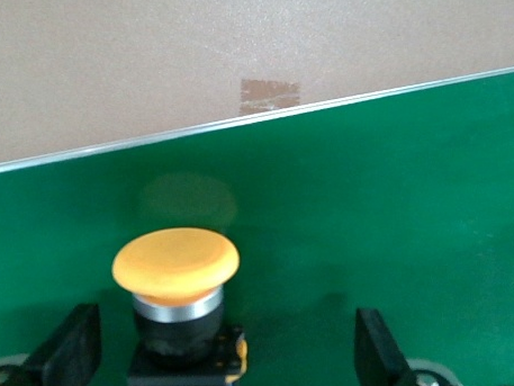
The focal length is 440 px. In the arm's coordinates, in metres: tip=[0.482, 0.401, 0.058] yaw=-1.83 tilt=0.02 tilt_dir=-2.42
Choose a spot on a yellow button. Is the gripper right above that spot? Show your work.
Yellow button: pixel (178, 293)
Going straight down, the gripper lands at: (231, 318)
Offset right in the image ≈ -0.015 m
Offset up in the image ≈ 0.024 m
Image right, in the arm's axes = (cos(yaw), sin(yaw)) = (cos(-1.83), sin(-1.83)) = (-0.256, -0.967)
Image up, in the arm's axes = (-sin(yaw), cos(yaw)) = (0.967, -0.256)
Move = offset right × image right + offset up × image up = -0.015 × (-0.256, -0.967) + 0.024 × (0.967, -0.256) = (0.027, 0.008) m
New position = tip + move = (0.482, 0.401) + (0.027, 0.008) = (0.509, 0.409) m
Distance to move = √(0.027² + 0.008²) = 0.028 m
Lined up (within 0.02 m)? 0.028 ≥ 0.02, so no
